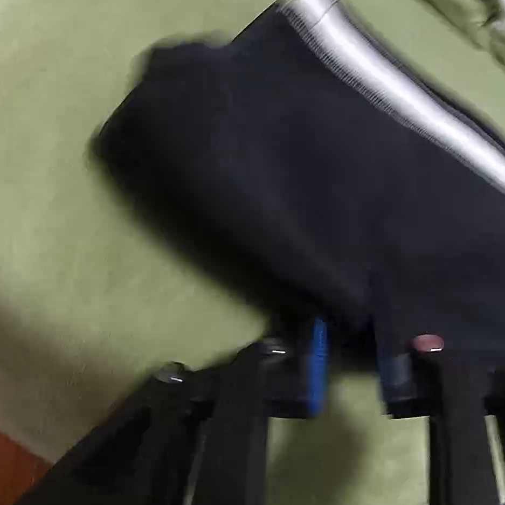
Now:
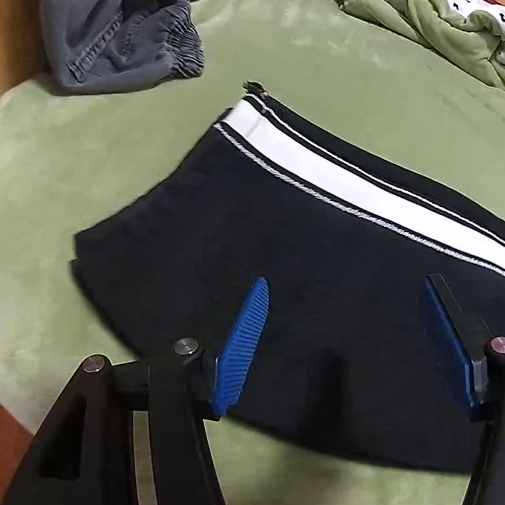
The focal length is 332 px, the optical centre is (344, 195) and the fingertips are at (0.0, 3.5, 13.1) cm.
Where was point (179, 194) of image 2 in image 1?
[238, 68]
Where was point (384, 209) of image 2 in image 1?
[438, 129]
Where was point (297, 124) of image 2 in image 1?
[365, 25]
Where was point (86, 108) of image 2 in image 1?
out of view
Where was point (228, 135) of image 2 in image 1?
[292, 22]
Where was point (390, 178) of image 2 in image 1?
[446, 99]
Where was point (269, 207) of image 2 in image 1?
[326, 101]
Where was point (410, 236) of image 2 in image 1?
[462, 162]
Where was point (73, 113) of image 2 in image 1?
out of view
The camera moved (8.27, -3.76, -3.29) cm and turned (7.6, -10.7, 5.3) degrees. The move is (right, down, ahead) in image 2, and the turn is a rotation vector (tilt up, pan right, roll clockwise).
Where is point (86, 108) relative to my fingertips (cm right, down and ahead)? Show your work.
Same point in image 1: out of view, so can't triangulate
Depth by eye ≈ 21.9 cm
Right of the camera ≈ -22.7 cm
Down from the camera ≈ -7.7 cm
Offset = (right, down, depth) - fingertips = (-22.7, -7.7, 21.9) - (0.0, 3.5, 13.1) = (-22.7, -11.2, 8.8) cm
If I closed now, would that point be between the fingertips? no
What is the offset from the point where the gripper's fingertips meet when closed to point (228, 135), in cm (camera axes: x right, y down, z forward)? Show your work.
Same point in image 1: (292, 22)
Lens distortion: significant, but it mostly cancels in the depth
Without the rotation = (292, 22) rotated by (-7.6, 10.7, -5.3) degrees = (343, 79)
Disparity in x = 343 - 228 = 115 px
Pixels from centre = 343 - 344 = -1 px
Depth = (focal length * move right - pixels from centre * move ahead) / disparity = (332 * 8.27 - (-1) * (-3.29)) / 115 = (2745.64 - 3.29) / 115 = 2742.35 / 115 = 23.8 cm
Right of the camera ≈ -8.8 cm
Down from the camera ≈ -4.5 cm
Offset = (right, down, depth) - fingertips = (-8.8, -4.5, 23.8) - (0.0, 3.5, 13.1) = (-8.8, -8.0, 10.7) cm
If I closed now, would that point be between the fingertips? no
